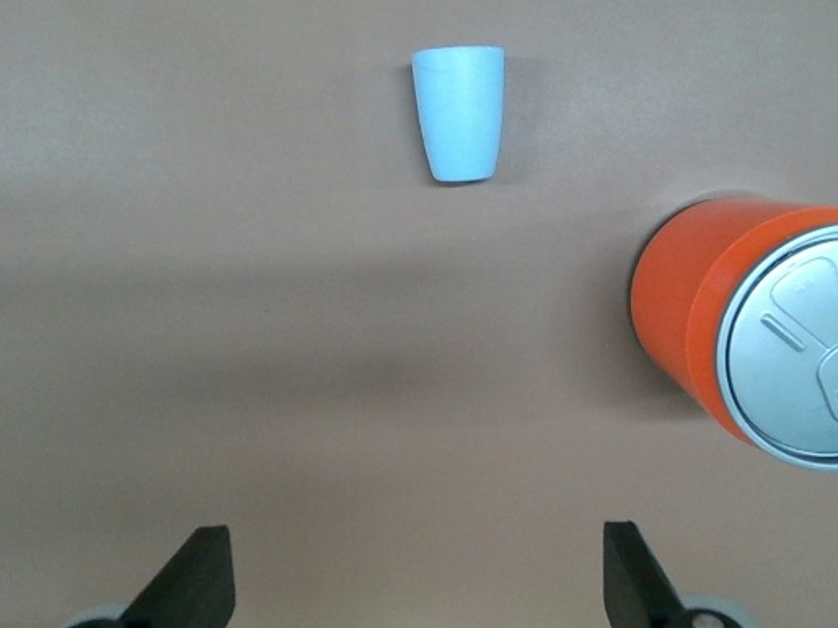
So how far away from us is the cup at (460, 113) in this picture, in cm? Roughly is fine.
51 centimeters
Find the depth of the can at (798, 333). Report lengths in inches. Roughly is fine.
16 inches
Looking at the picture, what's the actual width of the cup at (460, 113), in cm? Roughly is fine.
7 centimeters
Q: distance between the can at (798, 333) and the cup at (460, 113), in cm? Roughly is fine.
29 centimeters
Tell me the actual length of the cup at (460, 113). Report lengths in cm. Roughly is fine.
11 centimeters
